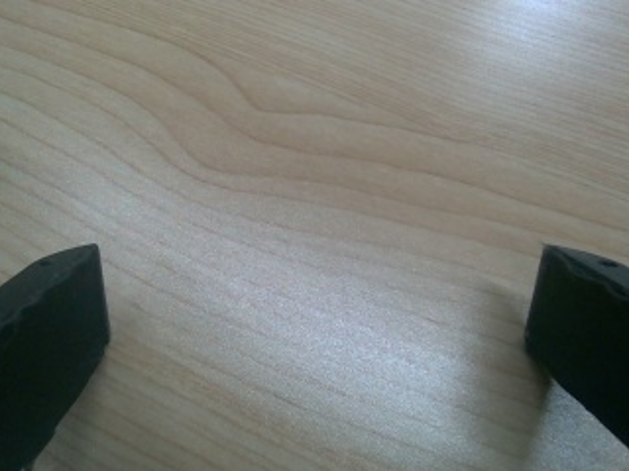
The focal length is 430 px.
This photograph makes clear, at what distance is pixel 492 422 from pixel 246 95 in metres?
0.106

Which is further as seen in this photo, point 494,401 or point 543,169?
point 543,169

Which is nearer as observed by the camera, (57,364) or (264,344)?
(57,364)

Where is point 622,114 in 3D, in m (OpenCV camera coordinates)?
(0.091, -0.036, 0.134)

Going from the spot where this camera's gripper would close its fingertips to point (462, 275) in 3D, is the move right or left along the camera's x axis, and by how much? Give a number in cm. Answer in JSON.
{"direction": "right", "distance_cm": 3.7}

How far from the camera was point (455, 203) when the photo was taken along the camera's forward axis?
11.6 centimetres

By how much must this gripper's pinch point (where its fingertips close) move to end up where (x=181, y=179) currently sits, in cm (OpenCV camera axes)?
(-3.5, -2.2, 0.0)

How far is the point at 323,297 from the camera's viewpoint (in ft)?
0.336

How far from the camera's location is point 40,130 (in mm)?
116

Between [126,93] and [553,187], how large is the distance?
0.409 ft

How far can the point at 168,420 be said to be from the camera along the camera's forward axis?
0.287 feet

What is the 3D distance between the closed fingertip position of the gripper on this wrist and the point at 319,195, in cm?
1.7

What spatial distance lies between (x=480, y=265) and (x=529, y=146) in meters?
0.042

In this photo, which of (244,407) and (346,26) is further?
(346,26)

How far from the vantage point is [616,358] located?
0.071m

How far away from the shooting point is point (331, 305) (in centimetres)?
10.2

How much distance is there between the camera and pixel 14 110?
118 mm

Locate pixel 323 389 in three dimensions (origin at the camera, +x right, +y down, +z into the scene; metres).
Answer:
(0.002, 0.034, 0.094)

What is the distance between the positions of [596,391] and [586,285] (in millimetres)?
18

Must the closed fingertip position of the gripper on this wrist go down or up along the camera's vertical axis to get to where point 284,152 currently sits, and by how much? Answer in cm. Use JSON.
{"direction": "up", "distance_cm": 3.0}

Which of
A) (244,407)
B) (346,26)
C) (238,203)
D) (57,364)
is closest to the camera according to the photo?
(57,364)

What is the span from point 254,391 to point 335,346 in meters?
0.021

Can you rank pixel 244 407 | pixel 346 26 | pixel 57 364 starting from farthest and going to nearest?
1. pixel 346 26
2. pixel 244 407
3. pixel 57 364

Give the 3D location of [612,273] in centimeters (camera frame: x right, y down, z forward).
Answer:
(4.8, 0.6, 7.3)

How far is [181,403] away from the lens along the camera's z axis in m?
0.089

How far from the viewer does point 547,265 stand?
3.26 inches
